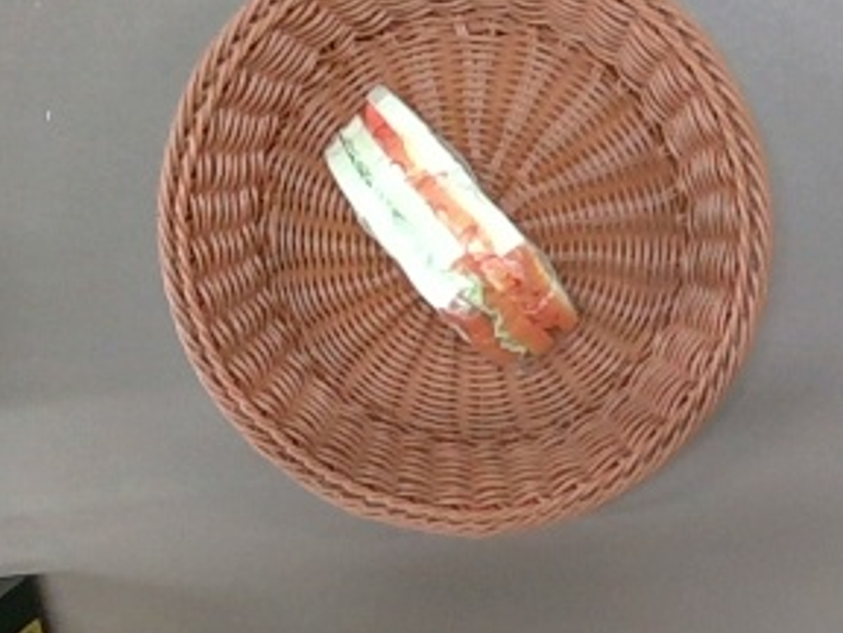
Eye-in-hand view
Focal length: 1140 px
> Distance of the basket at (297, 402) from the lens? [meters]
about 0.585 meters
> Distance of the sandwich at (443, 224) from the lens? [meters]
about 0.489 meters
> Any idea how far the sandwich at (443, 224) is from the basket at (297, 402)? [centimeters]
about 15.1 centimeters
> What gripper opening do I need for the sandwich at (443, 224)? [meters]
about 0.049 meters
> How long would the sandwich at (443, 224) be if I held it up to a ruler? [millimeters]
about 144 millimeters
